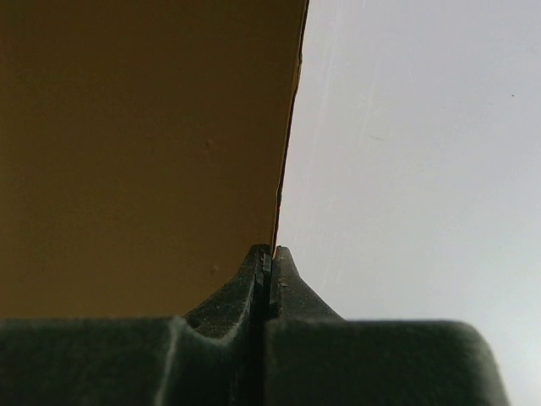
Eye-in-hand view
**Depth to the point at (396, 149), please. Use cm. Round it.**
54 cm

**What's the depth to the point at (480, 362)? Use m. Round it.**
0.03 m

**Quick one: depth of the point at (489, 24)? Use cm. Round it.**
47 cm

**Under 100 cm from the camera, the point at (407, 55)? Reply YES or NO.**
YES

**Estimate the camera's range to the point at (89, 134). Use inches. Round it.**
7 in

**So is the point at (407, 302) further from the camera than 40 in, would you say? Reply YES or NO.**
NO

